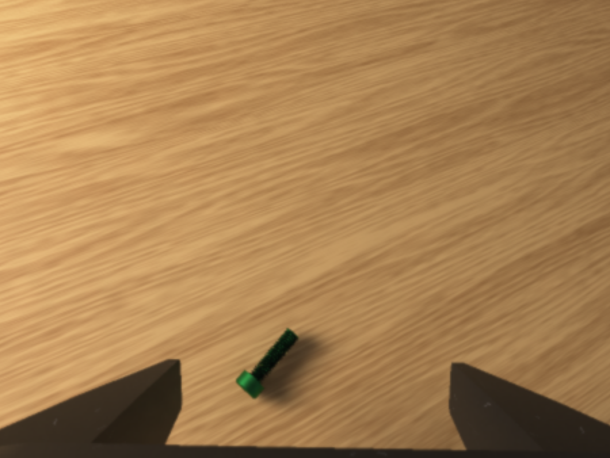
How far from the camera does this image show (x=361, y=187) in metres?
0.231

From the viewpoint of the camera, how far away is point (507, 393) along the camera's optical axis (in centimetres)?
10.2

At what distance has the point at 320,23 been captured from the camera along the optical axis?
0.906 ft

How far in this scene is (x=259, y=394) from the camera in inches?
7.15

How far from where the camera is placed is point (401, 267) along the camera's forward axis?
0.216m

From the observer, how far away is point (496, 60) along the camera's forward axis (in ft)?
0.946

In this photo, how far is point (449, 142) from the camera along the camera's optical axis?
0.830 feet

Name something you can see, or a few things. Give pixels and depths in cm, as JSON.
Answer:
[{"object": "bolt", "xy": [266, 365], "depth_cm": 17.9}]

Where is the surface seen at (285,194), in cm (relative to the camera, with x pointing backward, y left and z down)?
(-22.2, 1.1, -1.9)

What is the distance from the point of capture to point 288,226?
21.5 centimetres

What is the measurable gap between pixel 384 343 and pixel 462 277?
0.060m

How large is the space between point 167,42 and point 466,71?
205mm

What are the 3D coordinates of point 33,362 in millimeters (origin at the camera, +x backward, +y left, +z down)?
(-173, 118, 58)

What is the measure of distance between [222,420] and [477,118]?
237mm
